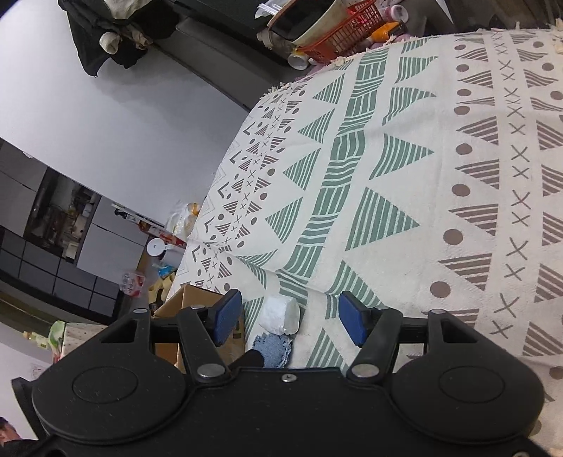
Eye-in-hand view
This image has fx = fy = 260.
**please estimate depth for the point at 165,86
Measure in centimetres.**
128.0 centimetres

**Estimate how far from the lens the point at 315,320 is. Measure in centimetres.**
26.7 centimetres

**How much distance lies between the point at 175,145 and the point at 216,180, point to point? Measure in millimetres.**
986 millimetres

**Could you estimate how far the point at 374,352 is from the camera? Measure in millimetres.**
64 millimetres

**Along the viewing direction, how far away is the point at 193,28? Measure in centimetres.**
56.6 centimetres

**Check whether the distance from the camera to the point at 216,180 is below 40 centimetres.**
no

